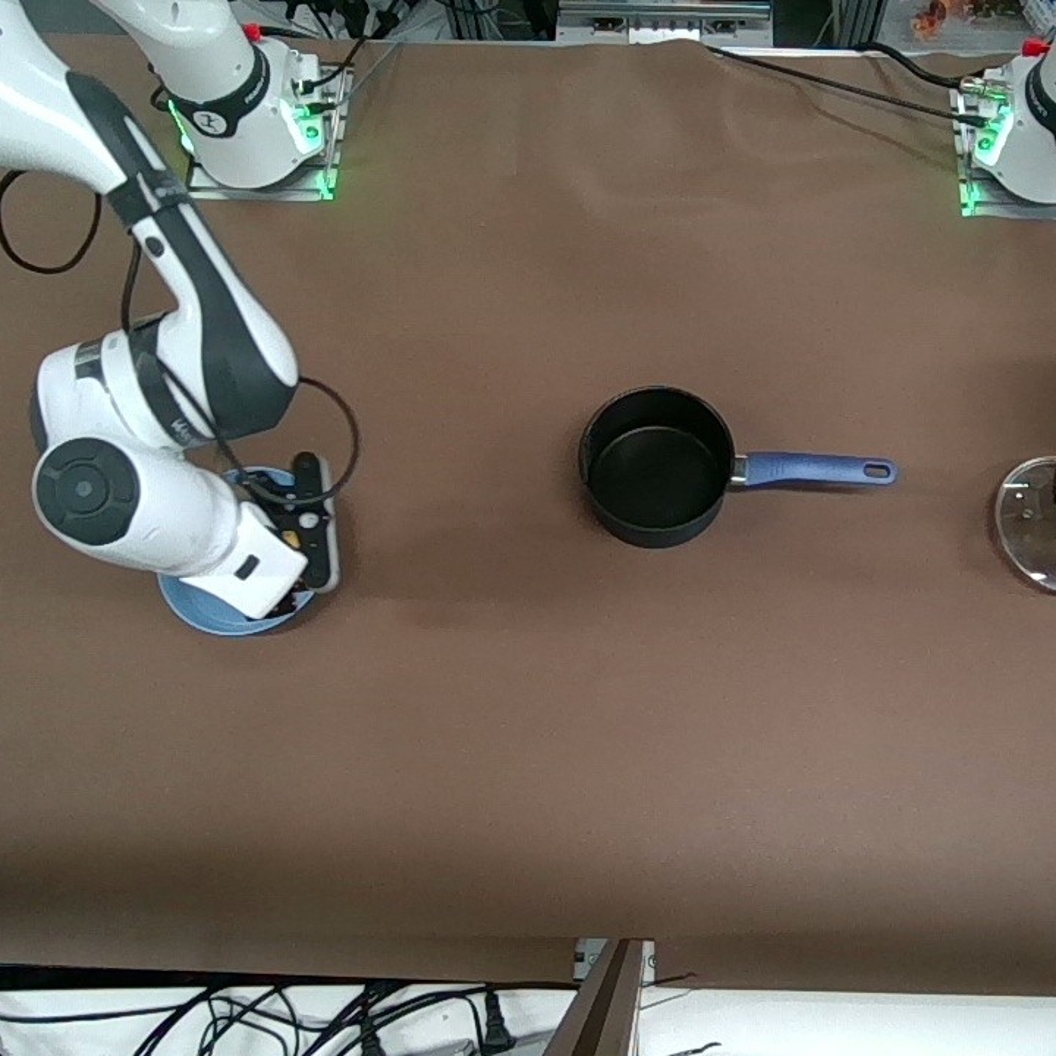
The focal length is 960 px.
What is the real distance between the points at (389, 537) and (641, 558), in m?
0.292
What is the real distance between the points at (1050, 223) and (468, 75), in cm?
80.6
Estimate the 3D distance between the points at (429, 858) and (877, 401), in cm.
73.2
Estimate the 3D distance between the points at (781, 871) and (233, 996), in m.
0.567
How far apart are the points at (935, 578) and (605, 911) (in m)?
0.512
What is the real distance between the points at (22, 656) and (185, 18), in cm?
72.0
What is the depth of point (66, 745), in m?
1.027
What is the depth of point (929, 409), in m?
1.159
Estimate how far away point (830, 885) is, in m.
0.986
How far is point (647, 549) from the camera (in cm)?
110.1
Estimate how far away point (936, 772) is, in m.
1.020
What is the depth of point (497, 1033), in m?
0.924
